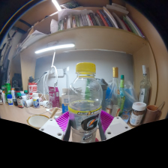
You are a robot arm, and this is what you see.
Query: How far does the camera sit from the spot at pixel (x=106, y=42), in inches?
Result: Close to 13.4 inches.
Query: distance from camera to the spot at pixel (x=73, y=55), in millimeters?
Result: Approximately 617 millimeters.
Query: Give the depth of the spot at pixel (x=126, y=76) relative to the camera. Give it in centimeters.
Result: Close to 54.4 centimeters.
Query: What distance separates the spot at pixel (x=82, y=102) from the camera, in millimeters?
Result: About 89 millimeters.
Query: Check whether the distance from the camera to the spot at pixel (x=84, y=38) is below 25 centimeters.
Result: No.
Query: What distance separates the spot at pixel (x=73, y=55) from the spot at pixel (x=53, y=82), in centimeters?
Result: Estimated: 35.7 centimeters.
